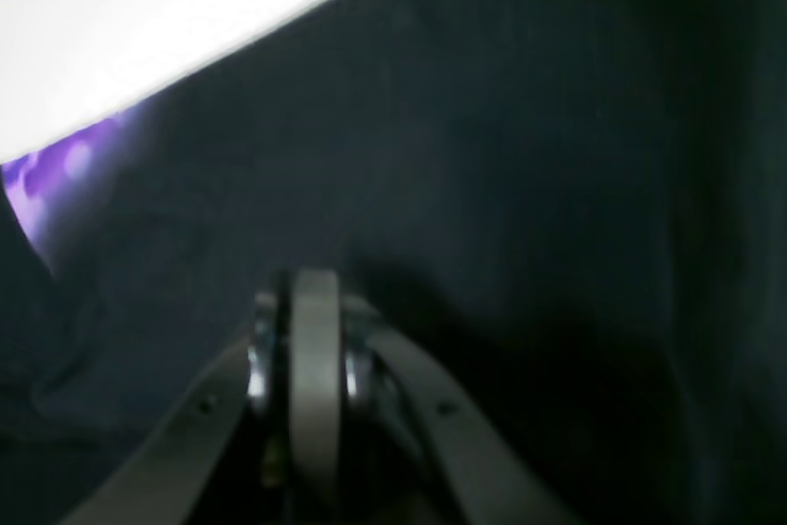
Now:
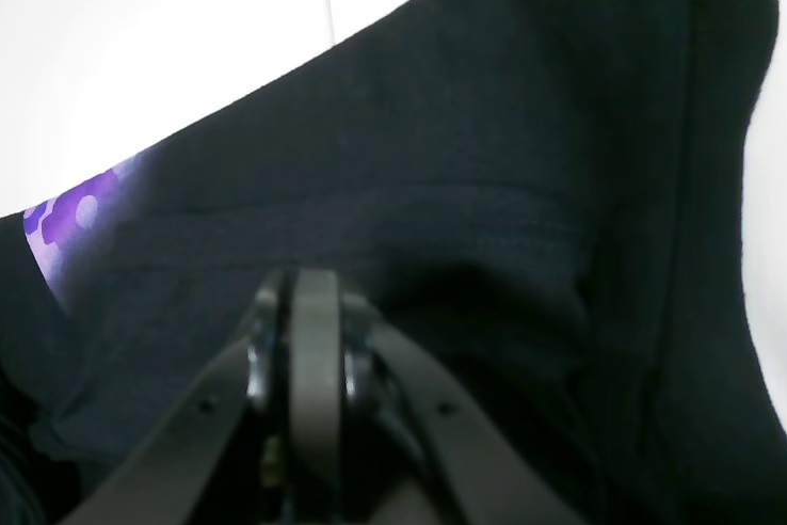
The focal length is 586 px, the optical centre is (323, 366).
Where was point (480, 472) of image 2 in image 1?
on the gripper
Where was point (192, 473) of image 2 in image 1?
on the gripper
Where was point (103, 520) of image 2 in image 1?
on the gripper
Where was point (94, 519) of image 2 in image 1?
on the gripper
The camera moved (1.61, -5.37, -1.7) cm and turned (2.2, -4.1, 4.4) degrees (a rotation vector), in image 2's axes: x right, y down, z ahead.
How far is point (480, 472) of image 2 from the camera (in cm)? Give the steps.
Match in image 1: it moves with the camera, so can't triangulate
Depth by eye ~ 7.3 cm
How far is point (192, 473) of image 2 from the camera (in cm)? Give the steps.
Match in image 1: it moves with the camera, so can't triangulate
Depth by eye ~ 7.2 cm
